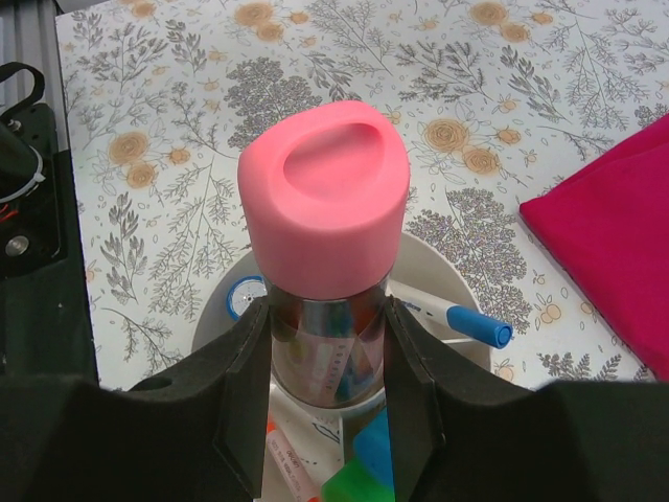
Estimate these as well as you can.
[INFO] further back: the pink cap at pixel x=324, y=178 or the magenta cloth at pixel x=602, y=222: magenta cloth
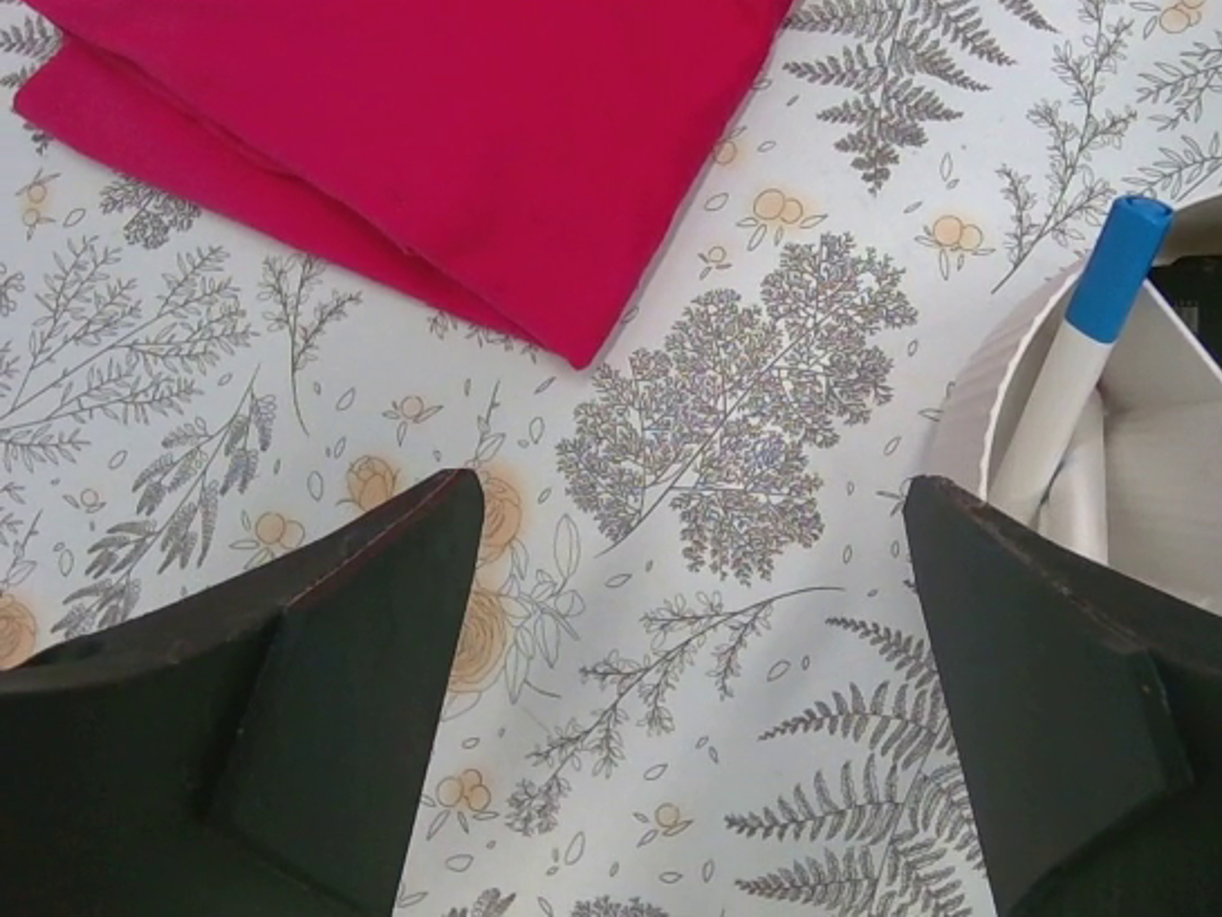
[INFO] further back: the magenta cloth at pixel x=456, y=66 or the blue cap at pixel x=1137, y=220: magenta cloth
